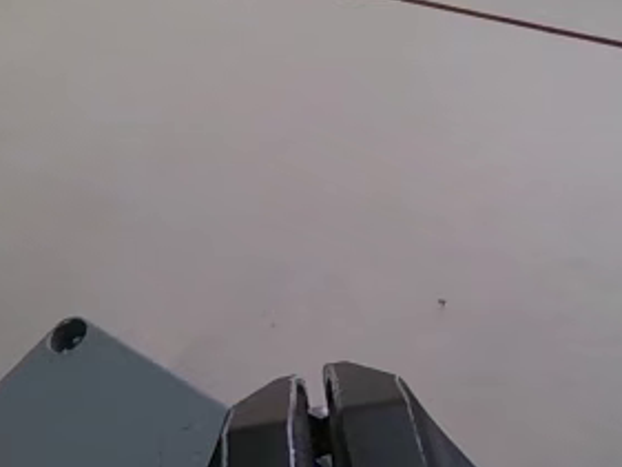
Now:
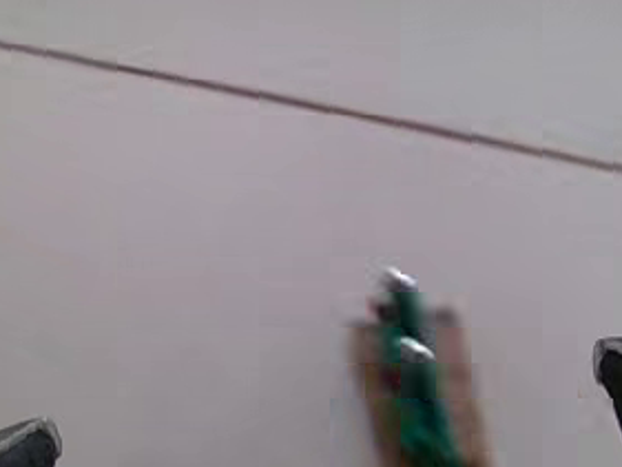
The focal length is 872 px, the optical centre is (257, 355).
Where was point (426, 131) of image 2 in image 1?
out of view
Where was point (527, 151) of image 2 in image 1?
out of view
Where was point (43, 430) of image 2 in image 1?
on the gripper
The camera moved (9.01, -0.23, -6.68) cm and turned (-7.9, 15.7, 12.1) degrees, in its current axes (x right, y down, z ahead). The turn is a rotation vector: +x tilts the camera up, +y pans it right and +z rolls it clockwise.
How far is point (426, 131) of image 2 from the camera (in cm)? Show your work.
Match in image 1: out of view, so can't triangulate
Depth ~ 25.7 cm
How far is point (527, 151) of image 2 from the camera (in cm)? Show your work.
Match in image 1: out of view, so can't triangulate
Depth ~ 24.8 cm
